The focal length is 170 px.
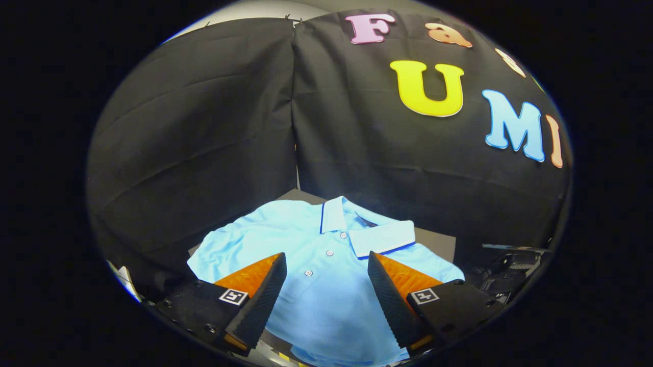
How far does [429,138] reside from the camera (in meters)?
0.581

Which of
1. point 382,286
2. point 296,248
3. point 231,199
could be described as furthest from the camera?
point 231,199

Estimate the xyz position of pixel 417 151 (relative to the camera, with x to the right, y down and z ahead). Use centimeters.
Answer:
(37.4, -19.7, 63.3)

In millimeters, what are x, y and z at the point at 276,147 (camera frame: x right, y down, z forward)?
(-246, -226, 710)

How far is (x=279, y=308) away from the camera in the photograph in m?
0.125

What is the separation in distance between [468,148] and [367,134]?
461mm

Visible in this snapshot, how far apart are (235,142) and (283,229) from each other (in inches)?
21.50

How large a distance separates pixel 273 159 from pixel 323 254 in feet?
2.069

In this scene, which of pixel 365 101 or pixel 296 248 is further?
pixel 365 101

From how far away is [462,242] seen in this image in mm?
646

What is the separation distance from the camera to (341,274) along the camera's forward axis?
0.560 feet

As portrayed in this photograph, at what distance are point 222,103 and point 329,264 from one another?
28.73 inches

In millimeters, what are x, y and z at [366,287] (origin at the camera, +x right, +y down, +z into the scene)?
(39, 122, 152)

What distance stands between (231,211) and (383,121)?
0.818 m

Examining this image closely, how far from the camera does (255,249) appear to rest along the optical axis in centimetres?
20.7

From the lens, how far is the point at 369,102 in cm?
60.6

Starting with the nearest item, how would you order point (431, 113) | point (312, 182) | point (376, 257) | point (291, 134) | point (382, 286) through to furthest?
point (382, 286) < point (376, 257) < point (431, 113) < point (291, 134) < point (312, 182)

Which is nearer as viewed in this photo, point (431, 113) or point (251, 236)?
point (251, 236)

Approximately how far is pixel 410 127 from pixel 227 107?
0.767 meters

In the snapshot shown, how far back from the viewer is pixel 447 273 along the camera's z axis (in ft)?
0.471

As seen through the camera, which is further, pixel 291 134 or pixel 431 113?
pixel 291 134

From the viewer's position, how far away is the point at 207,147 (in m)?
0.512

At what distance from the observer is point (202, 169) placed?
0.527 metres
